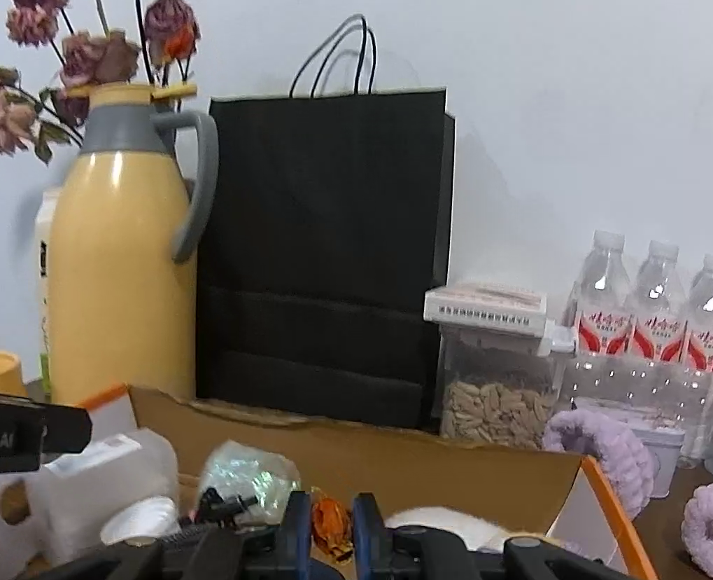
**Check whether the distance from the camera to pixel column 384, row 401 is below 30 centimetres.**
no

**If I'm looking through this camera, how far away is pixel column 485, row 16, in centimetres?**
52.2 centimetres

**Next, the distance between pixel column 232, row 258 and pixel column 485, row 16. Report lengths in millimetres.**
392 millimetres

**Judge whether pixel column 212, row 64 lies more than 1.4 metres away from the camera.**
no

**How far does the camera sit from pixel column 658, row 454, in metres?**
0.382 metres

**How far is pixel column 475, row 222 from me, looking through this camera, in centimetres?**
55.0 centimetres

